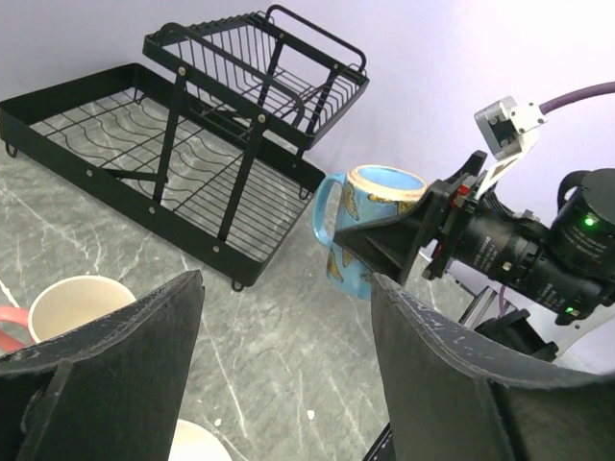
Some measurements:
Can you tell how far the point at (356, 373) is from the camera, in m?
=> 0.531 m
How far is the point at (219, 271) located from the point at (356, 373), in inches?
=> 8.7 in
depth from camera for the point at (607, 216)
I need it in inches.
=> 10.3 in
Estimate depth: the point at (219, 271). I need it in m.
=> 0.541 m
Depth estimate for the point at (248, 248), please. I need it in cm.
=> 61.7 cm
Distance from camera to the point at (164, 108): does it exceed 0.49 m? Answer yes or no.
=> yes
